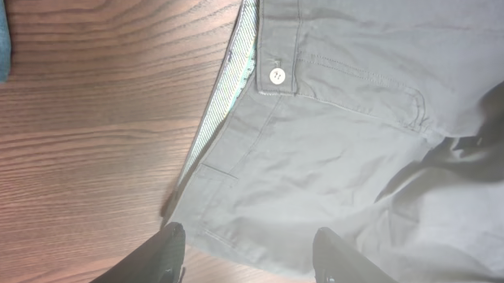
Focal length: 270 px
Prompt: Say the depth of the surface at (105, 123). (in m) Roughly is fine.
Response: ~0.25 m

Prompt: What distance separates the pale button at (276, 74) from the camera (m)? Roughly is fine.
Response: ~0.26 m

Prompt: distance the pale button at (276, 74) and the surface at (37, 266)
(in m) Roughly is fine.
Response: ~0.33 m

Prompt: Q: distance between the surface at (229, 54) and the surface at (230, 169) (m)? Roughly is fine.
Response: ~0.12 m

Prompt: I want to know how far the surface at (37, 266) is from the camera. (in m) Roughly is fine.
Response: ~0.29 m

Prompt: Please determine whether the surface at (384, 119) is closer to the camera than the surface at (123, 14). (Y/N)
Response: N

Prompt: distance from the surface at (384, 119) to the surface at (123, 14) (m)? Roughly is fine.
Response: ~0.28 m

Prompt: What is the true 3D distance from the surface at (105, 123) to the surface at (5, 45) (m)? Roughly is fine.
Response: ~0.09 m

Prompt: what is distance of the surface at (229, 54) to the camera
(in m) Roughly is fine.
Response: ~0.25 m

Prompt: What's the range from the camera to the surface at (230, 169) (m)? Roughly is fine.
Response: ~0.29 m

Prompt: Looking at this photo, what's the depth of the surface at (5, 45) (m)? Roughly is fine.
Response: ~0.19 m

